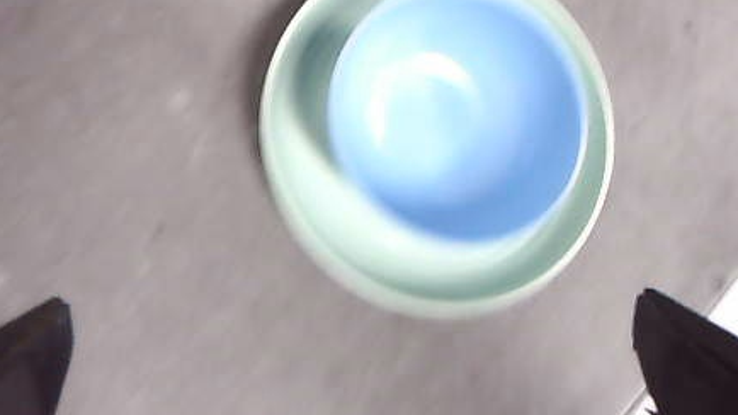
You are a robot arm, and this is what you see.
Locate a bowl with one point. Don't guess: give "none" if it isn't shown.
(454, 109)
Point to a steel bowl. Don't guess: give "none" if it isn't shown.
none
